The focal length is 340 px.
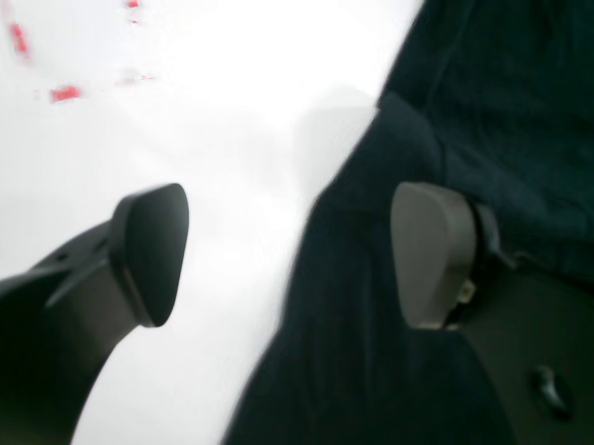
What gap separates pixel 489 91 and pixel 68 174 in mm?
262

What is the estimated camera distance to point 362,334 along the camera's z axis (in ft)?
0.695

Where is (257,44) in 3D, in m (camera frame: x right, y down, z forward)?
(-0.022, -0.101, 0.190)

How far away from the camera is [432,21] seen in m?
0.177

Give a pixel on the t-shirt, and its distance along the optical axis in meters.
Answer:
[546,124], 0.177 meters

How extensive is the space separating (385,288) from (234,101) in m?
0.143

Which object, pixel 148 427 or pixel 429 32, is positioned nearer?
pixel 429 32

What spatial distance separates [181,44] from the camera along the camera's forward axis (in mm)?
197

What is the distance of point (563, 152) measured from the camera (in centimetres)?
17.8

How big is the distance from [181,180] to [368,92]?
124 mm

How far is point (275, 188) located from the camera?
20.4cm

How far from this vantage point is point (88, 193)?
0.225m

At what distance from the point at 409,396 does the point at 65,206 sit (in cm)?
26.3

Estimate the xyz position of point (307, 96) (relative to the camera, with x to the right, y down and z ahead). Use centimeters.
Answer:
(0.6, -7.1, 19.1)

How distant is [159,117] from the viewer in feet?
0.678

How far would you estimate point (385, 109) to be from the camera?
0.611 feet
